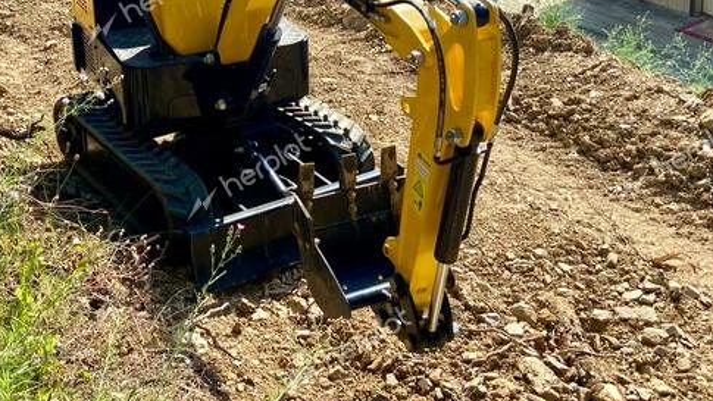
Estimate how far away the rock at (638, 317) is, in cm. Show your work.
Edge pixels: (616, 315), (657, 315)
Real span ~ 22.5 cm
Span in the image = 657 - 616 = 41 px
Focal length ~ 1080 px
Depth = focal length * real span / span in the image = 1080 * 22.5 / 41 = 592.7 cm
